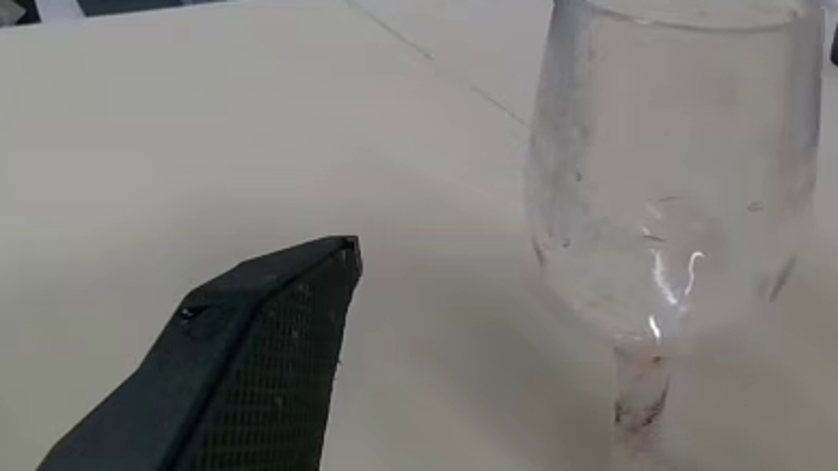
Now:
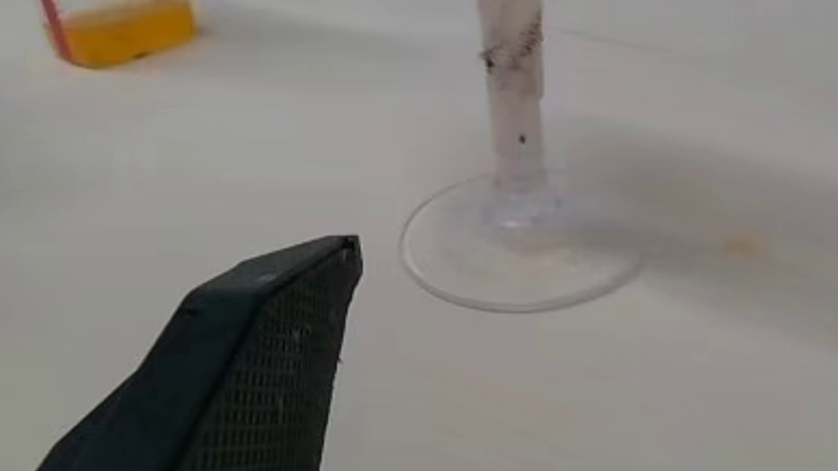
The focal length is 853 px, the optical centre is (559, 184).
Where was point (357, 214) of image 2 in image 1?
[490, 459]
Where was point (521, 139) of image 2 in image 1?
out of view
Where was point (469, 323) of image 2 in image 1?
out of view
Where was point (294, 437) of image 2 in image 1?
on the gripper
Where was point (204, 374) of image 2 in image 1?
on the gripper
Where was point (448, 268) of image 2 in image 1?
out of view
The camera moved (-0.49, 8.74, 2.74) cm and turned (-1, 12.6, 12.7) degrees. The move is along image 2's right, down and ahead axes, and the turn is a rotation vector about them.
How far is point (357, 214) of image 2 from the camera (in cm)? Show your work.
In image 1: (490, 459)
Lens distortion: small
Corrected for the turn = (490, 459) rotated by (1, -12.6, -12.7) degrees = (361, 482)
Shift in y = 482 - 214 = 268 px
Pixels from centre = 482 - 184 = 298 px
Depth = (focal length · move down - pixels from centre · move ahead) / shift = (853 · 8.74 - 298 · 2.74) / 268 = (7455.22 - 816.52) / 268 = 6638.7 / 268 = 24.8 cm
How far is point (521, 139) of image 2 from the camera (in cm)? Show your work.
In image 1: out of view, so can't triangulate
Estimated depth ≈ 21.3 cm
